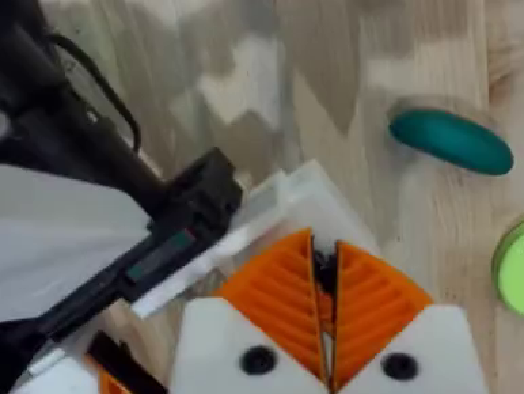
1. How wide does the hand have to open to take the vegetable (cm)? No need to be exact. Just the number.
3
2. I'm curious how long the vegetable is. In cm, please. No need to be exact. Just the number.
9
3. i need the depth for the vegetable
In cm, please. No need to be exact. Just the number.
33
